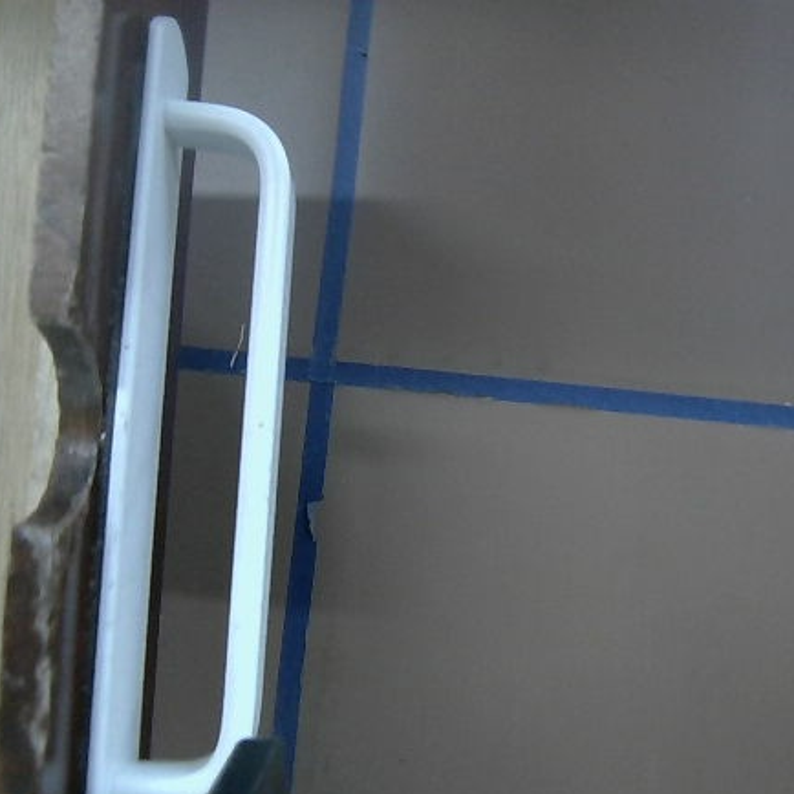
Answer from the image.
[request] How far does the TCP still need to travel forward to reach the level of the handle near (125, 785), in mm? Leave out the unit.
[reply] 32
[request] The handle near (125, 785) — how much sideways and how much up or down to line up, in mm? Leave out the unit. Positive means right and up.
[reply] -92, -23
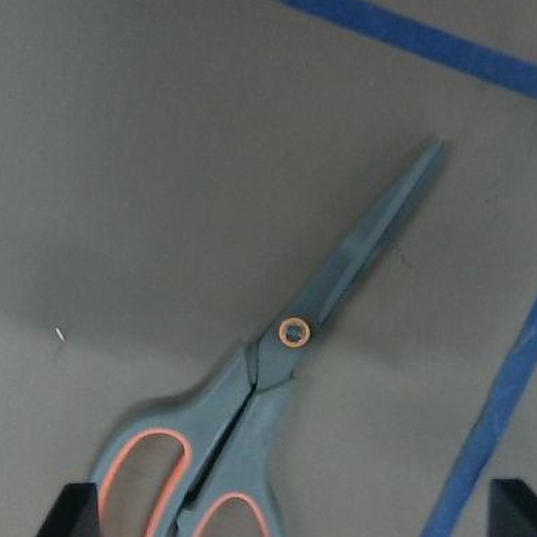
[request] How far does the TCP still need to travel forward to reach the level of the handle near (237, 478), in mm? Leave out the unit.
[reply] 71
